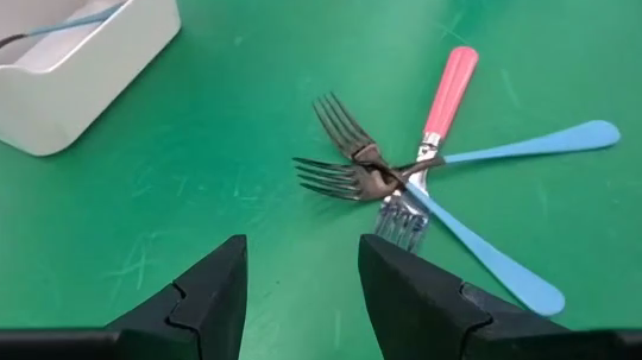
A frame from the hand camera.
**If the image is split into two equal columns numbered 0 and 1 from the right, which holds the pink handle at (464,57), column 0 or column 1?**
column 0

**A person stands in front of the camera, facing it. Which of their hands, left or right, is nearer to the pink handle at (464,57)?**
left

